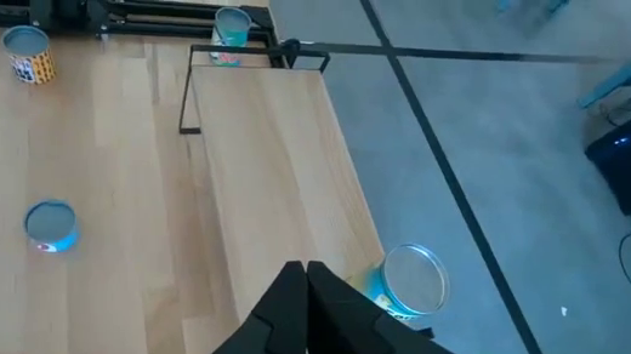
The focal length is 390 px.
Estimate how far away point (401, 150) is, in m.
2.01
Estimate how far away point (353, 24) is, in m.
2.39
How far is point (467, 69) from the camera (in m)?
2.48
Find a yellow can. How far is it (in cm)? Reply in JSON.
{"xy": [24, 40], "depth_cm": 59.1}
